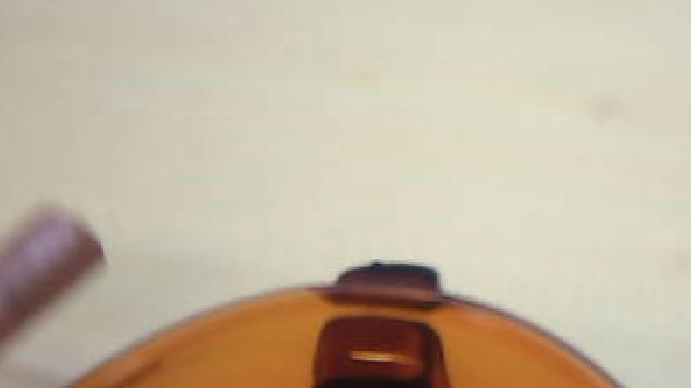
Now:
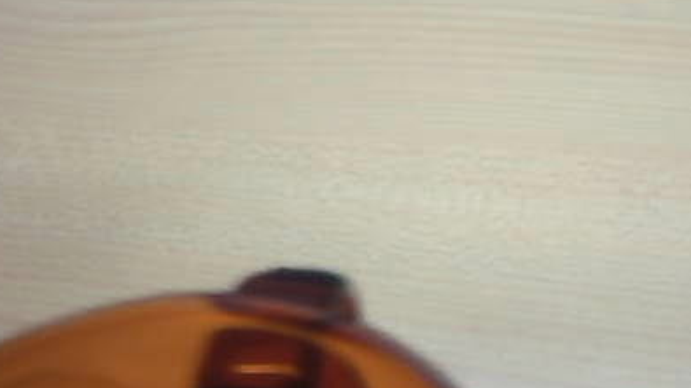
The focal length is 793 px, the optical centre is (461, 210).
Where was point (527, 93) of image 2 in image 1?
[509, 203]
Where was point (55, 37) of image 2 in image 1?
[122, 121]
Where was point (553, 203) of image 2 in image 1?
[524, 299]
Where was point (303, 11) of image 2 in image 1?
[330, 113]
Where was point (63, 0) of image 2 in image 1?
[127, 86]
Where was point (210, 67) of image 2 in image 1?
[253, 159]
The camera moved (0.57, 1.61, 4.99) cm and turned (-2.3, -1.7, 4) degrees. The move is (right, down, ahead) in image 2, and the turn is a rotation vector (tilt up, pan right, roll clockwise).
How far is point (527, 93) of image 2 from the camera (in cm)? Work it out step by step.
Match in image 1: (509, 203)
Lens distortion: small
Without the rotation = (509, 203) rotated by (2.3, 1.7, -4) degrees = (531, 167)
Parallax in y = 167 - 93 = 74 px
Pixels from centre = 167 - 210 = -43 px
Depth = (focal length * move down - pixels from centre * move ahead) / parallax = (793 * 1.61 - (-43) * 4.99) / 74 = (1276.73 - (-214.57)) / 74 = 1491.3 / 74 = 20.2 cm
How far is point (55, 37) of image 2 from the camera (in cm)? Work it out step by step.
Match in image 1: (122, 121)
Lens distortion: small
Without the rotation = (122, 121) rotated by (2.3, 1.7, -4) degrees = (142, 113)
Parallax in x = 142 - 55 = 87 px
Pixels from centre = 142 - 461 = -319 px
Depth = (focal length * move right - pixels from centre * move ahead) / parallax = (793 * 0.57 - (-319) * 4.99) / 87 = (452.01 - (-1591.81)) / 87 = 2043.82 / 87 = 23.5 cm
